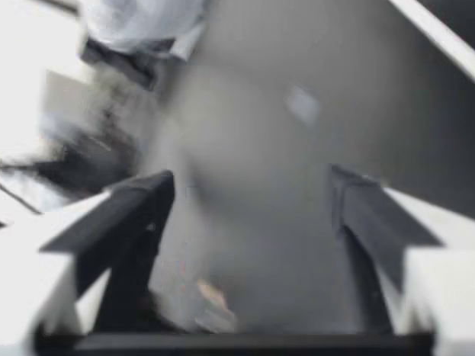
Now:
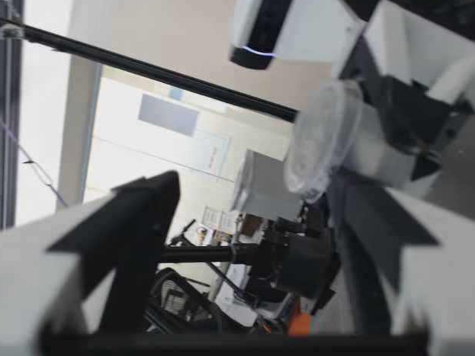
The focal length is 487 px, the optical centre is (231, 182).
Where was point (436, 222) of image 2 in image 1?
on the gripper
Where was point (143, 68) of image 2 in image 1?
out of view
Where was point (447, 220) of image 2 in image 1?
on the gripper
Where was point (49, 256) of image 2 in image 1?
on the gripper
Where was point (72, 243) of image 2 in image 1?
on the gripper
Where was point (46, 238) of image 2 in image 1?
on the gripper
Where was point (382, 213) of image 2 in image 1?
on the gripper
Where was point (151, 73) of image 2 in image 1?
out of view
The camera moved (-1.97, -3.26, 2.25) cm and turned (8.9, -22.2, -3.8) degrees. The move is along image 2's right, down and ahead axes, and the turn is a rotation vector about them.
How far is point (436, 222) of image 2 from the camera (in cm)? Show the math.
In image 1: it moves with the camera, so can't triangulate
Depth ≈ 7.8 cm
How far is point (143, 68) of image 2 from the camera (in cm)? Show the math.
In image 1: out of view, so can't triangulate
Depth ≈ 94.5 cm
